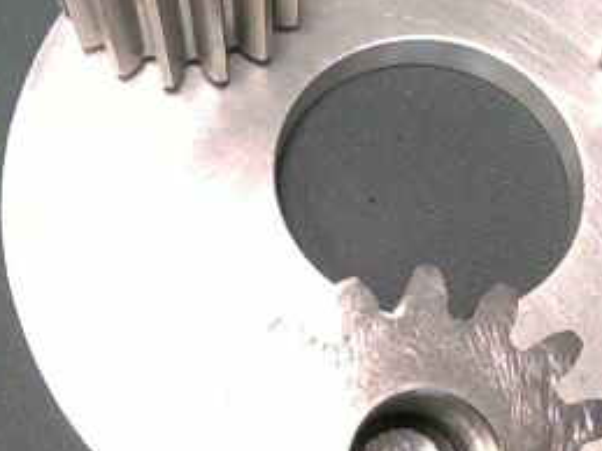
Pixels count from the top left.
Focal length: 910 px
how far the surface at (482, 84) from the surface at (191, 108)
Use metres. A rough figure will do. My estimate is 0.05 metres.
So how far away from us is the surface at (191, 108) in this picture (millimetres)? Maybe 146 millimetres.
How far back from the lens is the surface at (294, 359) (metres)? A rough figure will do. About 0.09 metres from the camera.
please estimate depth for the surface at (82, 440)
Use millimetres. It's roughly 131 millimetres from the lens.
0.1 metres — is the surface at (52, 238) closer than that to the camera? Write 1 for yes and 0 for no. 0
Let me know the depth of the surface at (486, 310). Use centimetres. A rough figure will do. About 9 centimetres.
